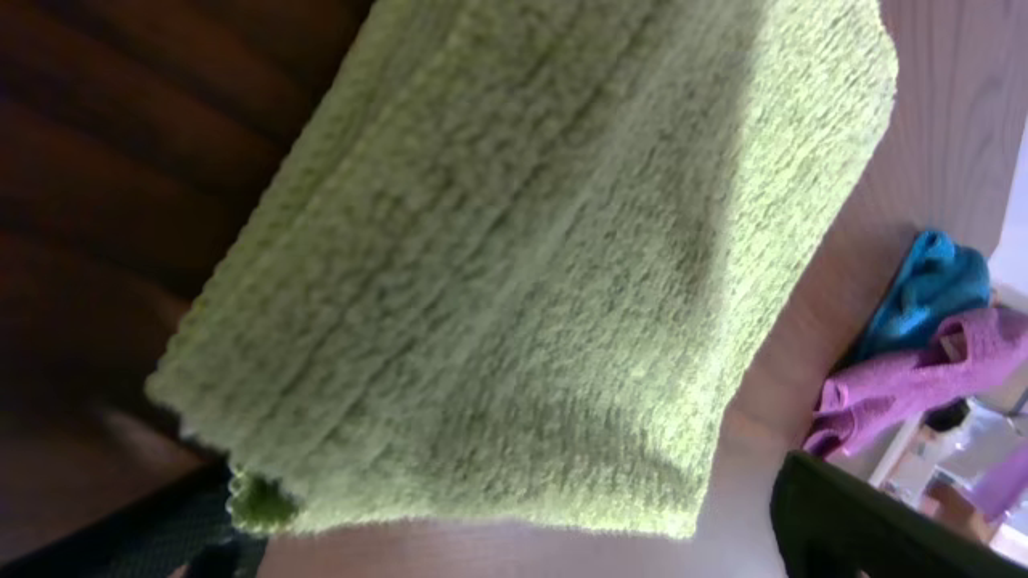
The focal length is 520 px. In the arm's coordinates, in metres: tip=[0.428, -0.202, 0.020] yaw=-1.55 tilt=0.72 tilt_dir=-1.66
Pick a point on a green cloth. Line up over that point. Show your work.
Green cloth: pixel (479, 320)
Where the gripper would land: (513, 474)
Offset right in the image: about -0.006 m
Offset up in the image: about 0.037 m
Image right, in the arm's axes = (cos(yaw), sin(yaw)) = (cos(-1.55), sin(-1.55)) = (0.021, -1.000)
Image up, in the arm's axes = (-sin(yaw), cos(yaw)) = (1.000, 0.021)
Move = offset right * image right + offset up * image up = -0.006 * (0.021, -1.000) + 0.037 * (1.000, 0.021) = (0.037, 0.007) m
New position = tip + move = (0.428, -0.202) + (0.037, 0.007) = (0.465, -0.195) m
Distance to move = sqrt(0.037^2 + 0.007^2) = 0.038 m
Lined up to begin with (within 0.02 m)? 0.038 >= 0.02, so no
